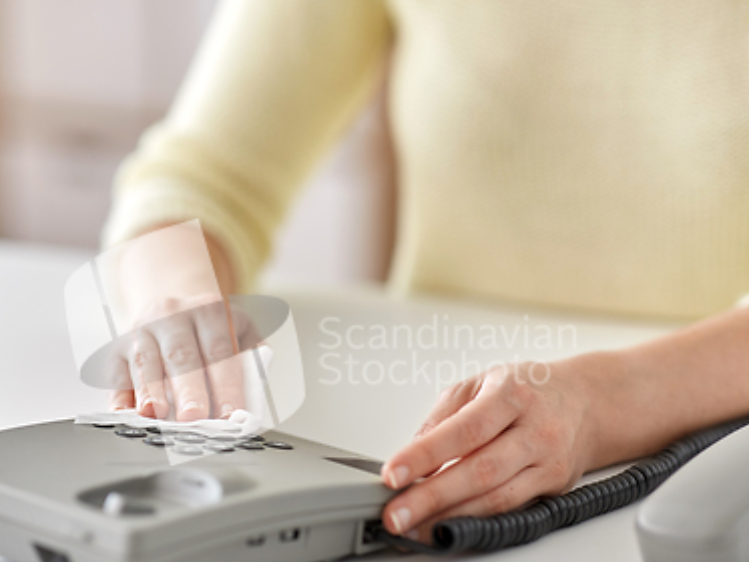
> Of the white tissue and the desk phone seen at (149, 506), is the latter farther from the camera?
Nope
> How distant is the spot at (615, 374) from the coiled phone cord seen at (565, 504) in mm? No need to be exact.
About 127mm
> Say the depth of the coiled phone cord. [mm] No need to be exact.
About 858mm
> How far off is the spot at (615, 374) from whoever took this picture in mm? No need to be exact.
About 958mm
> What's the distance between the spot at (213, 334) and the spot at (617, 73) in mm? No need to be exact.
About 441mm
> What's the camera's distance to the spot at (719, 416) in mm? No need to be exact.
About 974mm
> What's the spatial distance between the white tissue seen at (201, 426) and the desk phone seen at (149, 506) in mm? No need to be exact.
About 127mm
